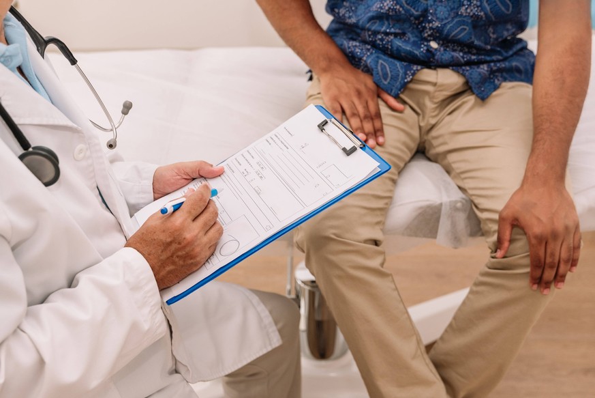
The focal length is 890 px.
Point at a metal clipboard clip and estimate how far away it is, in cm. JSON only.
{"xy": [344, 132], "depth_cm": 114.3}
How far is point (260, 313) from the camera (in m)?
1.228
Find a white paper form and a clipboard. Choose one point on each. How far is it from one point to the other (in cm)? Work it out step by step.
White paper form: pixel (274, 188), depth ≈ 111.3 cm
Clipboard: pixel (315, 211), depth ≈ 104.9 cm
Difference in the image plane ≈ 5.7 cm
Depth difference = 111.3 - 104.9 = 6.4 cm
Total distance = sqrt(difference in the image plane^2 + depth difference^2) = sqrt(5.7^2 + 6.4^2) = 8.6 cm
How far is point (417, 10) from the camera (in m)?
1.417
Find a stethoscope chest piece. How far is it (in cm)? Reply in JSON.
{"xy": [41, 164], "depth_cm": 94.4}
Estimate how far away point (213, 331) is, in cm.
119.3
